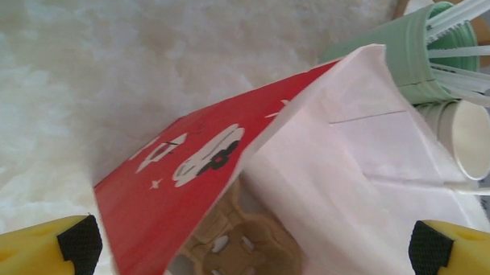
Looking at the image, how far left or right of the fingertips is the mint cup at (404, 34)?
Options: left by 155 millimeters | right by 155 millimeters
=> right by 155 millimeters
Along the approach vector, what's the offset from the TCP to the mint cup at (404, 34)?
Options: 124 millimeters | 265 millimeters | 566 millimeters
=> 265 millimeters
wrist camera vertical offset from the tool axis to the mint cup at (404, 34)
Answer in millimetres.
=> up by 6 millimeters
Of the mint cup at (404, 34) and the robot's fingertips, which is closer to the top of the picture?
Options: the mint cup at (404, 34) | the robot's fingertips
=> the mint cup at (404, 34)
